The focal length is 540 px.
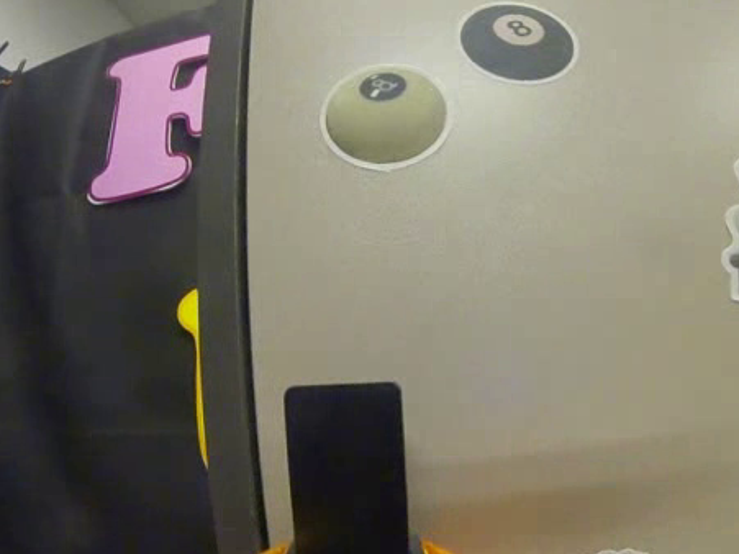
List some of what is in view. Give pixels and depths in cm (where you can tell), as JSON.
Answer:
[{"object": "black eight-ball sticker", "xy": [518, 41], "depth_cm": 17.2}, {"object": "black rectangular handle", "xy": [348, 541]}, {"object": "olive ball sticker", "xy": [387, 117], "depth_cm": 17.2}]

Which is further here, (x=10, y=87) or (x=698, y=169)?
(x=10, y=87)

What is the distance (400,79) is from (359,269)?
79 millimetres

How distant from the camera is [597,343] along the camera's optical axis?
0.145 metres

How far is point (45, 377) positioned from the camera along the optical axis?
2.082 ft

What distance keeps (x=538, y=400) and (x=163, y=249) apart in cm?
56.5

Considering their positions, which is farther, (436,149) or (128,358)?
(128,358)

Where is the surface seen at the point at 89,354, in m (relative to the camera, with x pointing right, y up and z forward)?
(-0.362, -0.107, 0.620)

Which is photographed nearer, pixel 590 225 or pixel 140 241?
pixel 590 225

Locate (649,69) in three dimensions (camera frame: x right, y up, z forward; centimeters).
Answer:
(10.1, 9.0, 16.3)

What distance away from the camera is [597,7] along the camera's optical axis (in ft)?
0.566

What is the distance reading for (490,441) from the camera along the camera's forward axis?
0.471 ft

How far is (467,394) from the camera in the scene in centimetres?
14.8

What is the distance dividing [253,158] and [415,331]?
8.4cm

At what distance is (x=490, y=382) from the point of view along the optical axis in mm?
147

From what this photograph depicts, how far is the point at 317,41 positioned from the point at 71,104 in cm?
75.9

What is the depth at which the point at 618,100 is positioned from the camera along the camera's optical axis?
162mm

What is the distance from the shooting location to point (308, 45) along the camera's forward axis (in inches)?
7.22
